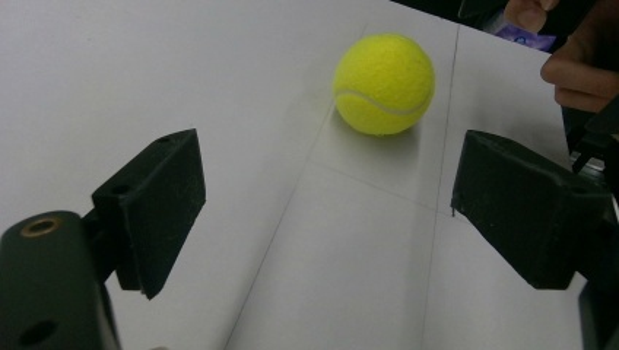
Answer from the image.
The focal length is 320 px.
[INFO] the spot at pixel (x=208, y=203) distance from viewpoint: 7 inches
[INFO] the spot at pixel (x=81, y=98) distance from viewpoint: 8 inches
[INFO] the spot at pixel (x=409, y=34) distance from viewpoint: 13 inches
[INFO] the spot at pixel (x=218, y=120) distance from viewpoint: 9 inches
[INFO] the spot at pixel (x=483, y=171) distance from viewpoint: 3 inches
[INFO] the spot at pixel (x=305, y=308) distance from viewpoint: 6 inches
